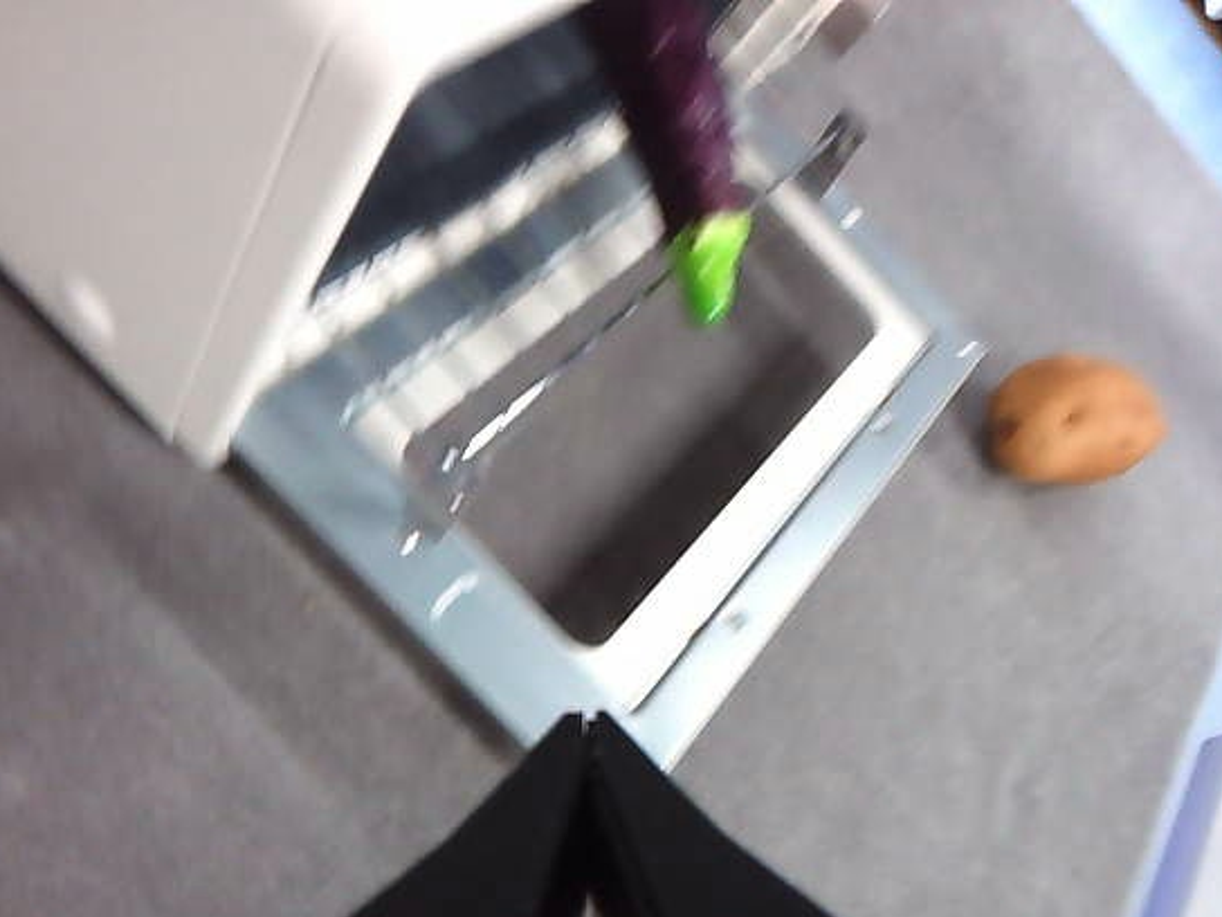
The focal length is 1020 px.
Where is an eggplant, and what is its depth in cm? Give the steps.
Pixel: (668, 109)
Edges: (642, 165), (732, 130)
Apparent size = √((732 − 642)² + (165 − 130)²) = 97 px
Real size ≈ 3.0 cm
Distance from the camera = focal length × real size ÷ apparent size = 1020 × 3.0 ÷ 97 = 31.5 cm
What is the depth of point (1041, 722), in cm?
46.7
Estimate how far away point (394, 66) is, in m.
0.157
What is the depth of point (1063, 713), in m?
0.476
